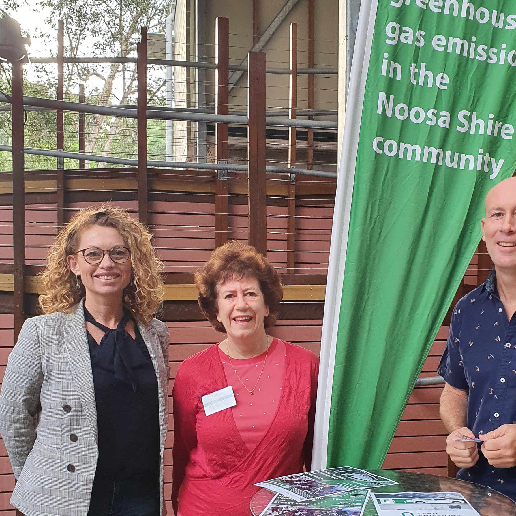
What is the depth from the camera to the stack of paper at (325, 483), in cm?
164.4
